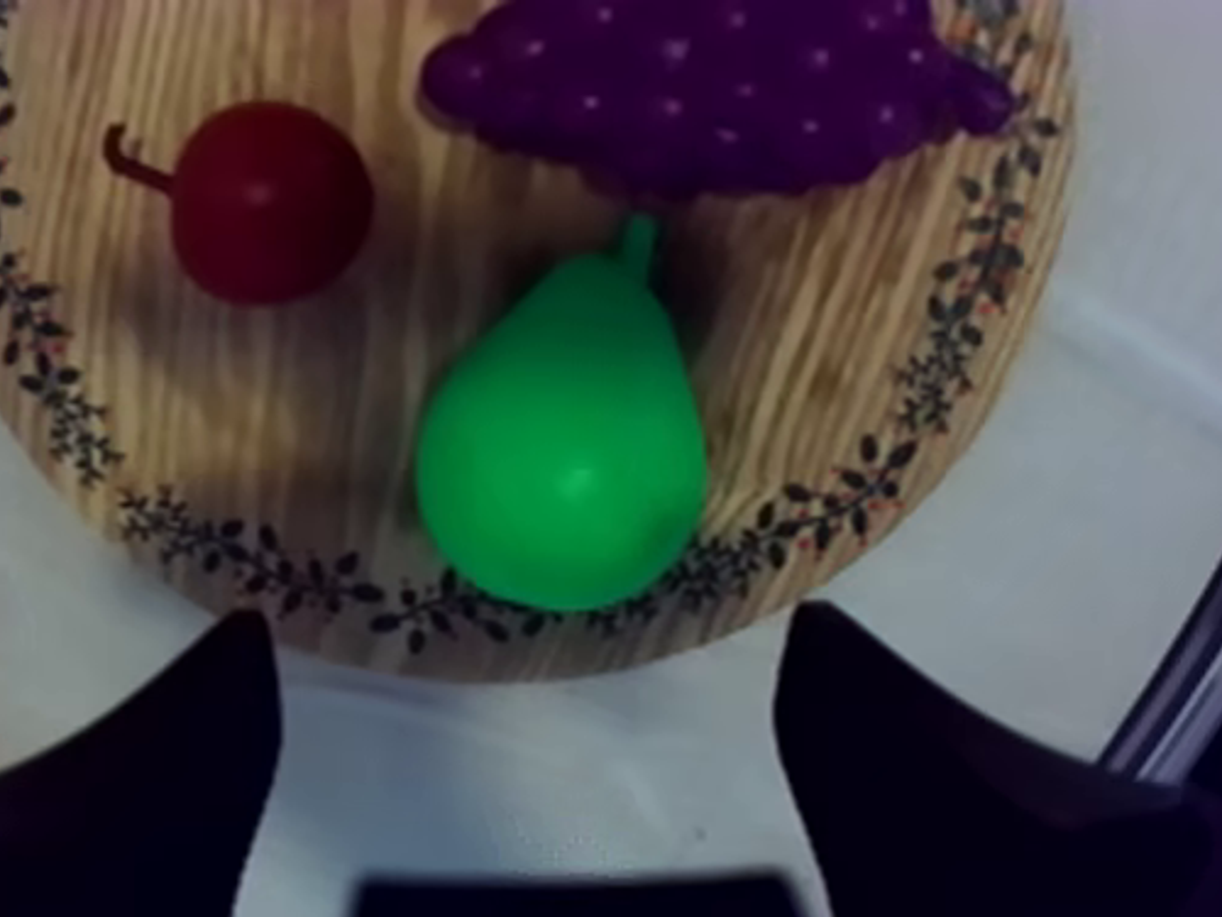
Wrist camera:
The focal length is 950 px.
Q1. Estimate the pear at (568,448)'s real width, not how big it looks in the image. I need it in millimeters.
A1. Around 68 mm across.

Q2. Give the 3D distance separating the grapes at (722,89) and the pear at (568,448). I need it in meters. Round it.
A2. Estimated: 0.09 m.

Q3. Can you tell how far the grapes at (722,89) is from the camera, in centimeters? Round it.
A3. Approximately 19 cm.

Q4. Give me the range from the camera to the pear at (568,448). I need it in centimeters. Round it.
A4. 21 cm.

